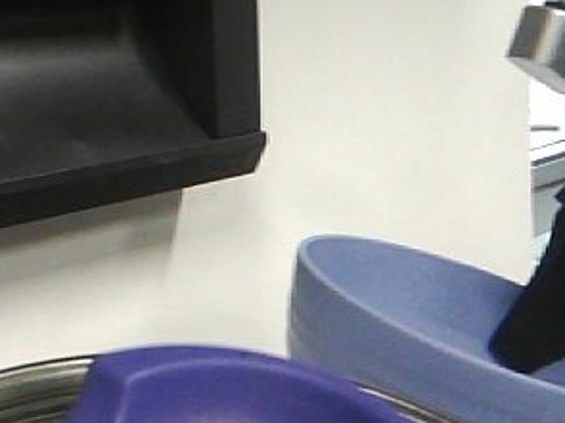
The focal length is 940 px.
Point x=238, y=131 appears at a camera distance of 0.52 m.
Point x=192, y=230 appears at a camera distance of 0.59 m.
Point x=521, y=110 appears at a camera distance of 0.82 m.
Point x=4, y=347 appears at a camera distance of 0.50 m.
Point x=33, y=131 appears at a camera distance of 0.46 m.
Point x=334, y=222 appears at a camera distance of 0.68 m.
